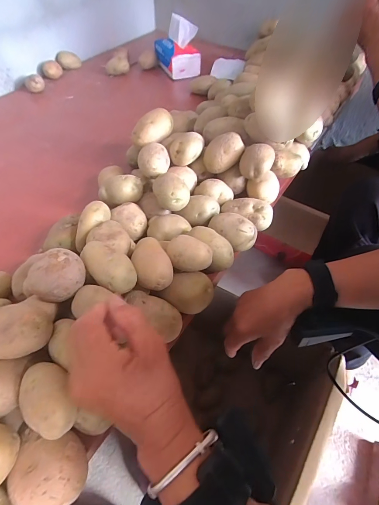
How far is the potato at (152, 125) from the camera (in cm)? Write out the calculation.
Edge pixels: (133, 142), (170, 114)
Real span ≈ 8.2 cm
Span in the image = √((170 - 133)² + (142 - 114)²) = 46 px
Focal length ≈ 290 px
Distance from the camera = focal length · real span / span in the image = 290 · 8.2 / 46 = 51.7 cm
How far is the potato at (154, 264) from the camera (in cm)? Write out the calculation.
Edge pixels: (152, 237), (152, 290)
Real span ≈ 6.5 cm
Span in the image = 290 - 237 = 53 px
Distance from the camera = focal length · real span / span in the image = 290 · 6.5 / 53 = 35.6 cm
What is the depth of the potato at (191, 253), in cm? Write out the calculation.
Edge pixels: (166, 253), (212, 253)
Real span ≈ 5.8 cm
Span in the image = 212 - 166 = 46 px
Distance from the camera = focal length · real span / span in the image = 290 · 5.8 / 46 = 36.6 cm
